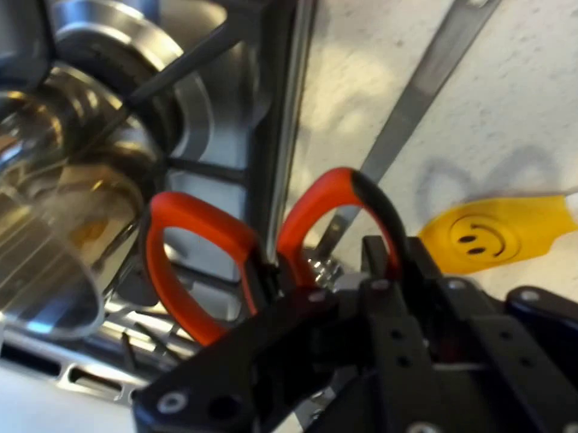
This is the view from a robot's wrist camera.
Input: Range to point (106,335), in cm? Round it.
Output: 54 cm from the camera.
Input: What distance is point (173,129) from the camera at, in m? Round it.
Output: The depth is 0.33 m.
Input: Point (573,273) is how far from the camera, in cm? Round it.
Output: Roughly 31 cm from the viewpoint.
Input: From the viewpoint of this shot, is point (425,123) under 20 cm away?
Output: no
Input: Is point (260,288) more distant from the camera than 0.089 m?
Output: yes
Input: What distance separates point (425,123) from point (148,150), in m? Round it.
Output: Roughly 0.18 m.
